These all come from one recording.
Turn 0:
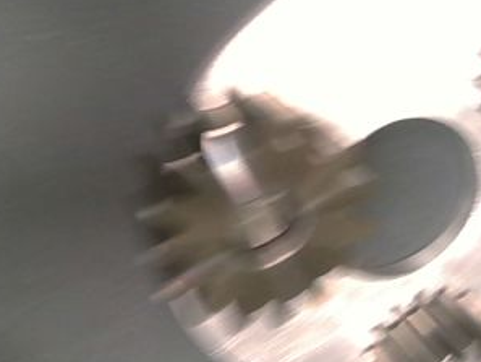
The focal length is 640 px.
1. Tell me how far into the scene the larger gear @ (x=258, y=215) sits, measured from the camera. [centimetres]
Around 14 cm
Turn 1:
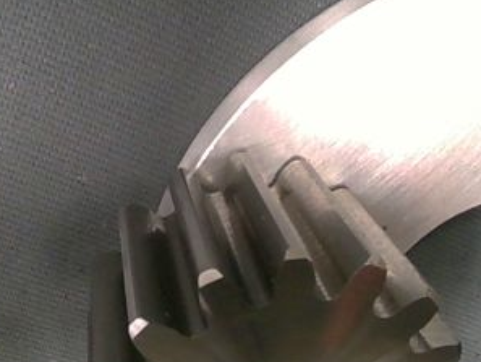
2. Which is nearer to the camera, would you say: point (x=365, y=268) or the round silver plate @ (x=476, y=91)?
Point (x=365, y=268)
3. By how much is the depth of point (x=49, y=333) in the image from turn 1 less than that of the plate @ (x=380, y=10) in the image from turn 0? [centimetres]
4 cm
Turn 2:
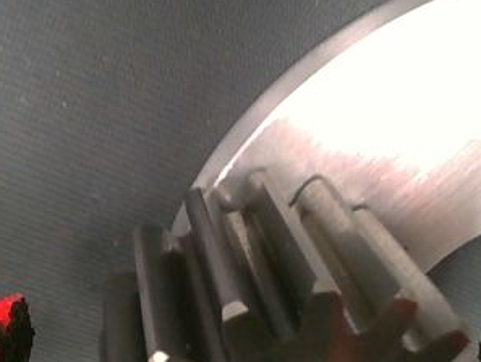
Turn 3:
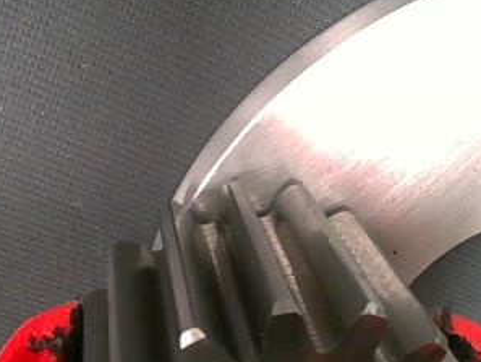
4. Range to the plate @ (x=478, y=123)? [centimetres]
Around 10 cm
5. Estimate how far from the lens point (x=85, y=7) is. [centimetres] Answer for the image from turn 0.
Around 14 cm
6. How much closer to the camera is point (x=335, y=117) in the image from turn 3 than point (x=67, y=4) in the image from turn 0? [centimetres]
5 cm
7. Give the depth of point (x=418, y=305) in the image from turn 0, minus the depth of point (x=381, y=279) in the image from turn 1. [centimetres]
12 cm
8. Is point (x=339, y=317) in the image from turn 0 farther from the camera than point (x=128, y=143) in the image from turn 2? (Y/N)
Y
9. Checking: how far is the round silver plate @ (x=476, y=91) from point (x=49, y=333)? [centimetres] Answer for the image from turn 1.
Around 9 cm
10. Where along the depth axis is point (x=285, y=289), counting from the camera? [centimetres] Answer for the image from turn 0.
Around 15 cm
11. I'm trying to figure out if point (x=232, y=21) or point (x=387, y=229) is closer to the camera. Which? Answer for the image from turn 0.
Point (x=232, y=21)
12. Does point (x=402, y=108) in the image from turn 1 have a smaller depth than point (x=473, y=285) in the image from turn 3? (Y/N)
Y
